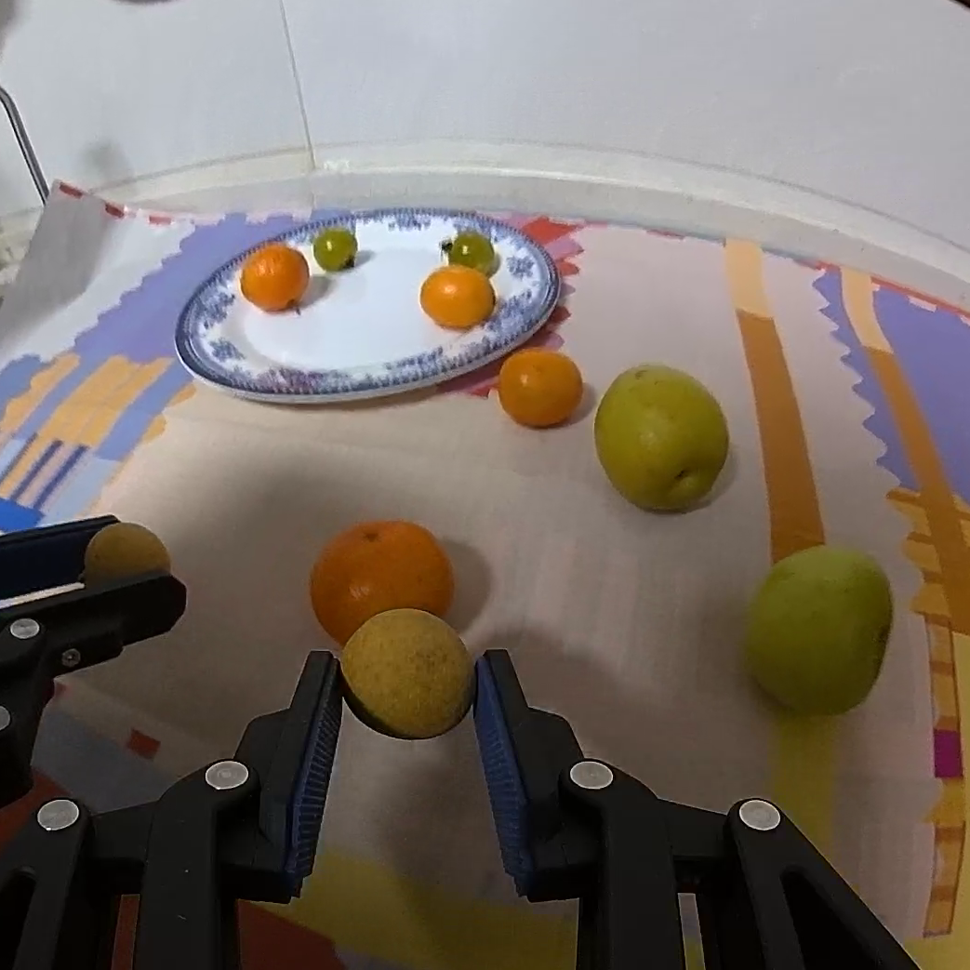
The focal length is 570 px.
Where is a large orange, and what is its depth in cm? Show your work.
Position in the image: (370, 567)
Opposite edges: (310, 595), (446, 558)
Span in the image = √((446 - 310)² + (595 - 558)²) = 141 px
Actual span ≈ 4.1 cm
Depth = focal length × actual span / span in the image = 570 × 4.1 / 141 = 16.6 cm
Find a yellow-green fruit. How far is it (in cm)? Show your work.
Position in the image: (406, 668)
Opposite edges: (343, 673), (472, 673)
Span in the image = 472 - 343 = 129 px
Actual span ≈ 2.5 cm
Depth = focal length × actual span / span in the image = 570 × 2.5 / 129 = 11.0 cm
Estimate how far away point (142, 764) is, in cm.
15.6
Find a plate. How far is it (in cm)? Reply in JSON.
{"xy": [360, 336], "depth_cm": 28.5}
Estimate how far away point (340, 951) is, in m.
0.12
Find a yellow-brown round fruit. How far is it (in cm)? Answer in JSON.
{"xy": [122, 550], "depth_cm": 13.8}
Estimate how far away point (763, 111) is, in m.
0.24
